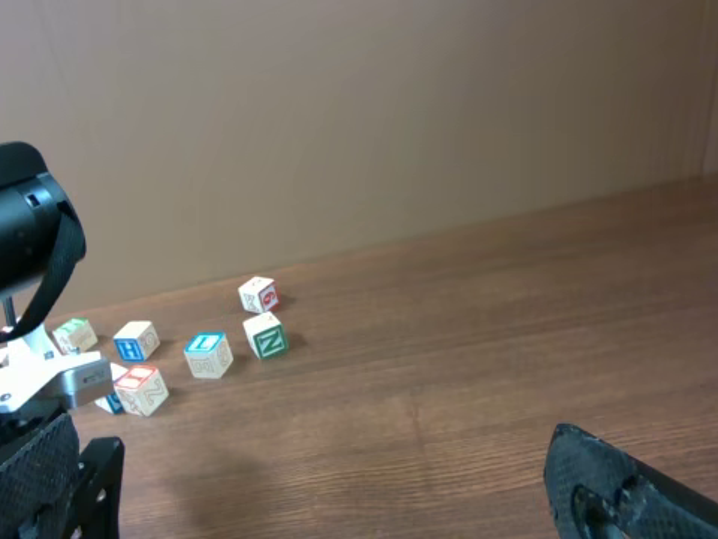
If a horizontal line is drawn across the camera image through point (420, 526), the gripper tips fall above it.
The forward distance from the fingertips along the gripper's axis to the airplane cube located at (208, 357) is 29 centimetres.
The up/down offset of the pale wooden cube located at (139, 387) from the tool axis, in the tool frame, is 19 centimetres down.
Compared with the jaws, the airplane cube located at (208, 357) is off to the left.
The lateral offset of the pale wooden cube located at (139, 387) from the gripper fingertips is 15 centimetres to the left.
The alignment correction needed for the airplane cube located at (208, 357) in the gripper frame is 10 centimetres to the left and 18 centimetres down.
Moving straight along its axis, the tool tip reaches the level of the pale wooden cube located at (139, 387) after 26 centimetres.
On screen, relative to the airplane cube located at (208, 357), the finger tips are lower.
